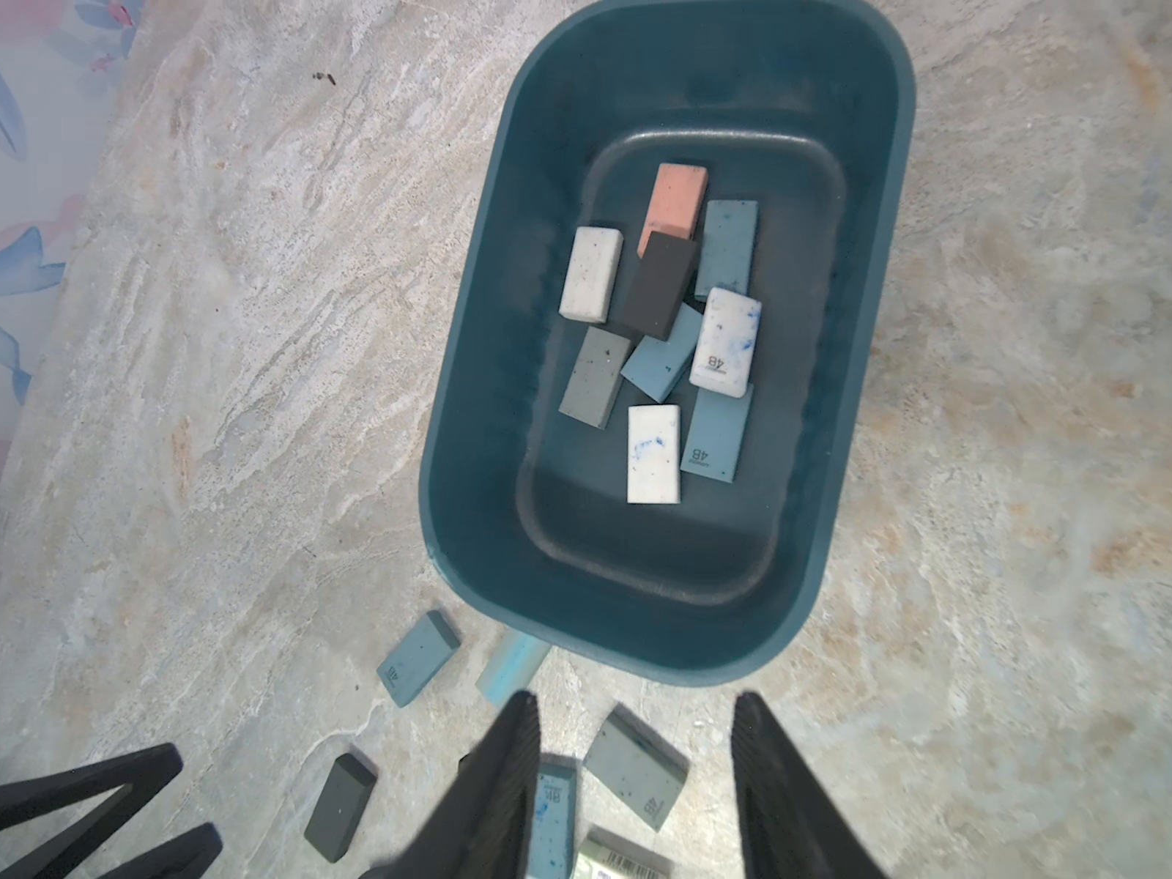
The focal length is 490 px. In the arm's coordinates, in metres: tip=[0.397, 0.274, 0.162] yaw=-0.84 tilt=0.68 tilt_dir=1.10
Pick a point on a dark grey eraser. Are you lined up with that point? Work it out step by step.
Dark grey eraser: pixel (351, 782)
Spot straight below the gripper: (719, 616)
Offset right in the picture ≈ -0.202 m
Offset up in the picture ≈ -0.097 m
Picture right, in the arm's axes = (cos(yaw), sin(yaw)) = (cos(-0.84), sin(-0.84)) = (0.667, -0.745)
Picture up, in the arm's axes = (-sin(yaw), cos(yaw)) = (0.745, 0.667)
Move = offset right · picture right + offset up · picture up = -0.202 · (0.667, -0.745) + (-0.097) · (0.745, 0.667) = (-0.207, 0.086) m
Target = tip + move = (0.397, 0.274) + (-0.207, 0.086) = (0.190, 0.360) m
Distance to move = √((-0.207)² + 0.086²) = 0.224 m
Lined up (within 0.02 m)? 0.224 ≥ 0.02, so no
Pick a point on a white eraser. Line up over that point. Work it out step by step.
White eraser: pixel (722, 361)
Spot straight below the gripper: (719, 616)
Offset right in the picture ≈ 0.003 m
Offset up in the picture ≈ 0.102 m
Picture right, in the arm's axes = (cos(yaw), sin(yaw)) = (cos(-0.84), sin(-0.84)) = (0.667, -0.745)
Picture up, in the arm's axes = (-sin(yaw), cos(yaw)) = (0.745, 0.667)
Move = offset right · picture right + offset up · picture up = 0.003 · (0.667, -0.745) + 0.102 · (0.745, 0.667) = (0.078, 0.066) m
Target = tip + move = (0.397, 0.274) + (0.078, 0.066) = (0.475, 0.340) m
Distance to move = √(0.078² + 0.066²) = 0.102 m
Lined up already (within 0.02 m)? 0.102 ≥ 0.02, so no
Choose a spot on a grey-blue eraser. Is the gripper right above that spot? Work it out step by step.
Grey-blue eraser: pixel (429, 645)
Spot straight below the gripper: (719, 616)
Offset right in the picture ≈ -0.156 m
Offset up in the picture ≈ -0.026 m
Picture right, in the arm's axes = (cos(yaw), sin(yaw)) = (cos(-0.84), sin(-0.84)) = (0.667, -0.745)
Picture up, in the arm's axes = (-sin(yaw), cos(yaw)) = (0.745, 0.667)
Move = offset right · picture right + offset up · picture up = -0.156 · (0.667, -0.745) + (-0.026) · (0.745, 0.667) = (-0.123, 0.099) m
Target = tip + move = (0.397, 0.274) + (-0.123, 0.099) = (0.274, 0.373) m
Distance to move = √((-0.123)² + 0.099²) = 0.158 m
Lined up (within 0.02 m)? 0.158 ≥ 0.02, so no
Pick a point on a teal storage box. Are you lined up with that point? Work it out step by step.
Teal storage box: pixel (766, 93)
Spot straight below the gripper: (719, 616)
Offset right in the picture ≈ 0.027 m
Offset up in the picture ≈ 0.219 m
Picture right, in the arm's axes = (cos(yaw), sin(yaw)) = (cos(-0.84), sin(-0.84)) = (0.667, -0.745)
Picture up, in the arm's axes = (-sin(yaw), cos(yaw)) = (0.745, 0.667)
Move = offset right · picture right + offset up · picture up = 0.027 · (0.667, -0.745) + 0.219 · (0.745, 0.667) = (0.181, 0.126) m
Target = tip + move = (0.397, 0.274) + (0.181, 0.126) = (0.578, 0.400) m
Distance to move = √(0.181² + 0.126²) = 0.221 m
Lined up (within 0.02 m)? 0.221 ≥ 0.02, so no
